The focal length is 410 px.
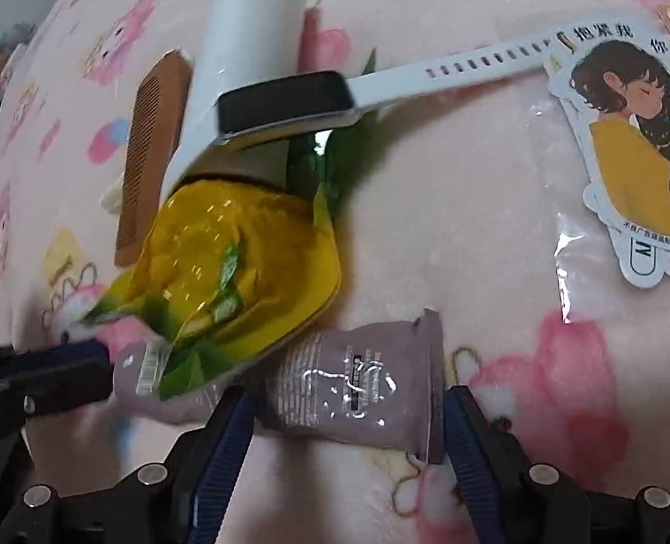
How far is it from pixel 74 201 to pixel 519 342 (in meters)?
0.23

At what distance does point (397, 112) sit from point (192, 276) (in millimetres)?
85

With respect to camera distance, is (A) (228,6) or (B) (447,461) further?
(A) (228,6)

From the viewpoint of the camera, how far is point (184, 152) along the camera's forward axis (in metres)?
0.12

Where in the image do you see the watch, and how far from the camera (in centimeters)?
(283, 111), 11.5 centimeters

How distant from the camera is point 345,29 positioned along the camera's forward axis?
15.1 centimetres

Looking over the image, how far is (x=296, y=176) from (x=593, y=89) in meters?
0.10

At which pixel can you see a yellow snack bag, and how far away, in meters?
(243, 258), 0.114 meters

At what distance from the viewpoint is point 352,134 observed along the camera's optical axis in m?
0.14

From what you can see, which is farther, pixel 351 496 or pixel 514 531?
pixel 351 496

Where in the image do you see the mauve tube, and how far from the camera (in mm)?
(350, 385), 109 mm

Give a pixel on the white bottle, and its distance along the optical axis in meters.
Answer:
(243,64), 0.132 meters

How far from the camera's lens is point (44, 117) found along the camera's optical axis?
27.4 cm

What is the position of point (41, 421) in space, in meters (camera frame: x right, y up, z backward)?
(-0.177, -0.087, -0.190)

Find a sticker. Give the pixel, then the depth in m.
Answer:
(650, 151), 0.088 m

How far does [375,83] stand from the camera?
120mm

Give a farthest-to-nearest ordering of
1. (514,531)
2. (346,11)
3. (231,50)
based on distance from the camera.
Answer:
(346,11) > (231,50) > (514,531)

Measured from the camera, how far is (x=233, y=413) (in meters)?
0.10

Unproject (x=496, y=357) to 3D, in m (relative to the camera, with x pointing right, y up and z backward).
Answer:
(0.042, -0.022, -0.100)

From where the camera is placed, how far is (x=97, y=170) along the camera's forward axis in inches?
7.96

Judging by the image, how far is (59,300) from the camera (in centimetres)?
18.9

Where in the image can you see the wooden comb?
(152, 158)
